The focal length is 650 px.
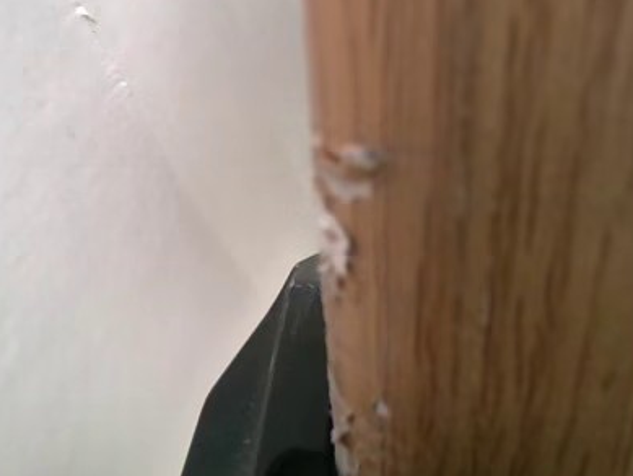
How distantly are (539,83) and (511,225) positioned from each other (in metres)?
0.012

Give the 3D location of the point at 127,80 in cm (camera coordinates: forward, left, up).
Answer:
(14.8, 4.2, 3.5)

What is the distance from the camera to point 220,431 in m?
0.066

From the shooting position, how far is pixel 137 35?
15.1 cm

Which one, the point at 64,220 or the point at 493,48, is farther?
the point at 64,220

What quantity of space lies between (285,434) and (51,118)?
93 millimetres

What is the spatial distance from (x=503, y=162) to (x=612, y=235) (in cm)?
1.1

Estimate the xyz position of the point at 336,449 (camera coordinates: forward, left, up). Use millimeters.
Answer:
(60, -2, -20)

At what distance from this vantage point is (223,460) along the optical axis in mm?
64

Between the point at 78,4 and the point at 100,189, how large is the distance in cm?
3.8

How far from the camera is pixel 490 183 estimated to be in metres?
0.048

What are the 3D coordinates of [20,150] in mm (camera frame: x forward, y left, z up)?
(124, 54, 16)

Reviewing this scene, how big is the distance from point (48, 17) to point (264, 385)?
0.316 ft

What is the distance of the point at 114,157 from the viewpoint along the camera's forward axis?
0.145 m

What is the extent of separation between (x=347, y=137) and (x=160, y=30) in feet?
0.398

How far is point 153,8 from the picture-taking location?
0.510ft

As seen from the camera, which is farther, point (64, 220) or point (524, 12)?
point (64, 220)

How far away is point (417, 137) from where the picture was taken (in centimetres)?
4.8

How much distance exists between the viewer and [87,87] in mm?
138

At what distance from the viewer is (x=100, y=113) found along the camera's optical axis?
14.1cm

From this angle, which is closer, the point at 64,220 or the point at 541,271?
the point at 541,271
